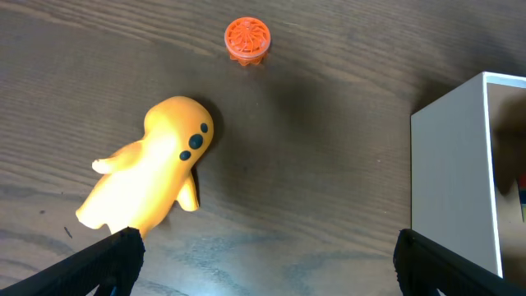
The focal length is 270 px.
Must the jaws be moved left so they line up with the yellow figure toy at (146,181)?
yes

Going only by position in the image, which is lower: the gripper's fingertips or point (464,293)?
point (464,293)

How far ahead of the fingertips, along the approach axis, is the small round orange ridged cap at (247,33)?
25.4cm

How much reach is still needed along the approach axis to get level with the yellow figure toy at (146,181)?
11.3cm

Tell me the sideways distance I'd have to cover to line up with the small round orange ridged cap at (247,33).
left 1.9cm

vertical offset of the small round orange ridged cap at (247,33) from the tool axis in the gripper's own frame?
up 5.7cm

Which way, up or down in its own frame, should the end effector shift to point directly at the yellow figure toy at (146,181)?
down

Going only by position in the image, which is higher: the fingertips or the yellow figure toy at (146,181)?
the yellow figure toy at (146,181)

